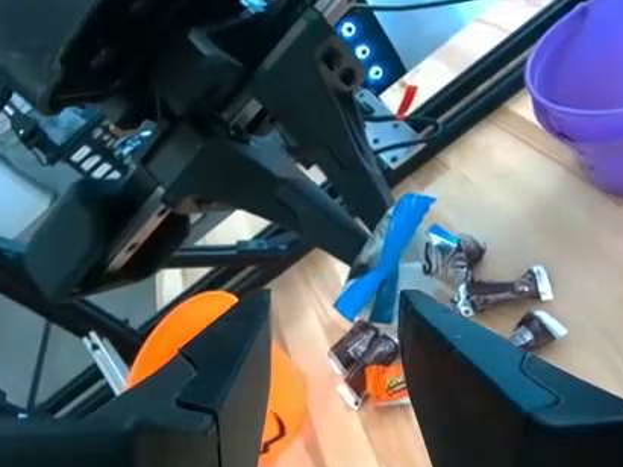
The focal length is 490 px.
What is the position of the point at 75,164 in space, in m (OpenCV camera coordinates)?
(-0.819, -0.239, 1.687)

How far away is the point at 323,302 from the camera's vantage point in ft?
1.81

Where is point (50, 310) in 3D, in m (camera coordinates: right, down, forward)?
(-0.298, 0.088, 0.555)

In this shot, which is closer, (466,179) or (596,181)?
(596,181)

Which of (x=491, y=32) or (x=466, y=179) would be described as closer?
(x=466, y=179)

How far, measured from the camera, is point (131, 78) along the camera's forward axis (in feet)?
0.48

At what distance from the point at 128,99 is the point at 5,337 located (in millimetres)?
4030

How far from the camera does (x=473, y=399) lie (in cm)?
7.1

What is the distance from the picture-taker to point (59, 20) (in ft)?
0.33

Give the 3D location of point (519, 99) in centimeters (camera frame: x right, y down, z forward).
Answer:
(23.5, -15.2, 56.1)

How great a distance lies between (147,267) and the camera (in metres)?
0.21

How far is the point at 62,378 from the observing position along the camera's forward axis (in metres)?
2.62

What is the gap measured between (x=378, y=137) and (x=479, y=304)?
272 mm

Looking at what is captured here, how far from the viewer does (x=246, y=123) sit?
0.17 meters

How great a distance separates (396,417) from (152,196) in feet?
1.06

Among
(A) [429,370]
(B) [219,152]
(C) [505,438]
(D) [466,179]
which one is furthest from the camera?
(D) [466,179]

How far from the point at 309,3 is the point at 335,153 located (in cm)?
4.7

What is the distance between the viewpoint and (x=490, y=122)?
1.861ft

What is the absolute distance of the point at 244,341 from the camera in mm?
79

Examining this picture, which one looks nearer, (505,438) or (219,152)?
(505,438)

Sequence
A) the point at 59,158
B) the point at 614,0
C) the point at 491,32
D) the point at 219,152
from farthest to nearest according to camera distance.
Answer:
the point at 59,158 → the point at 491,32 → the point at 614,0 → the point at 219,152

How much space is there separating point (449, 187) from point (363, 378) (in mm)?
228

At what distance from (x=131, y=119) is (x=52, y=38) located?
52mm
